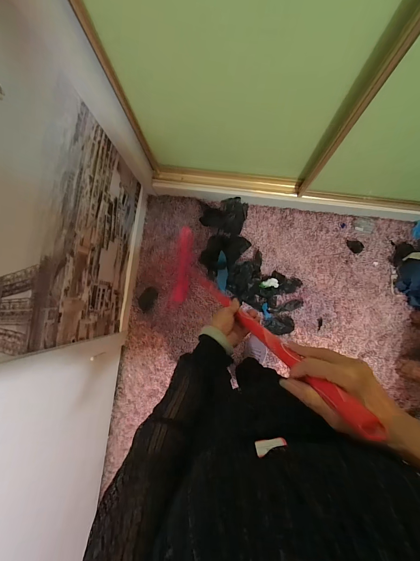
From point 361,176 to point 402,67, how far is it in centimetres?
47.9

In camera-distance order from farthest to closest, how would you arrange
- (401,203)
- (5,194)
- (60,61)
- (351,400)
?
(401,203), (60,61), (5,194), (351,400)

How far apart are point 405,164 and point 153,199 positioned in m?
1.217

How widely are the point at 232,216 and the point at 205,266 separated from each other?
0.256 m

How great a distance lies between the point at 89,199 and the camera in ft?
2.717

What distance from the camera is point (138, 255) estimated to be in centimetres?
127.3

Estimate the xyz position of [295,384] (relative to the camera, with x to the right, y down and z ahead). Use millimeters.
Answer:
(97, 118, 312)

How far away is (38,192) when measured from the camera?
2.005 feet

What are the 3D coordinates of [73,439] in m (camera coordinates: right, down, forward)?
(-0.439, 0.507, 0.878)

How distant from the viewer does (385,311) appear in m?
1.216

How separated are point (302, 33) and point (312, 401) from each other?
3.689 feet

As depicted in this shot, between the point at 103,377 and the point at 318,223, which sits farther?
the point at 318,223

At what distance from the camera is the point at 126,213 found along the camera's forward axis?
1.107 metres

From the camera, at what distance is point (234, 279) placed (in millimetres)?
1228

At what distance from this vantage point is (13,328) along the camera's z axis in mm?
589

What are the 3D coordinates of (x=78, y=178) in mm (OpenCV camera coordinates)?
(-362, -283, 757)

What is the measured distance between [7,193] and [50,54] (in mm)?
309

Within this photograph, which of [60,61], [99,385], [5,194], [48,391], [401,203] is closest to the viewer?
[5,194]

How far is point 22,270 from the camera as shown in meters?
0.599

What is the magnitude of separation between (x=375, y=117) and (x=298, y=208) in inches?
25.50

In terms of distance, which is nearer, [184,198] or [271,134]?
[271,134]

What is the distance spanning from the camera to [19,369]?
625 millimetres

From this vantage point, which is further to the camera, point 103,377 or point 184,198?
point 184,198
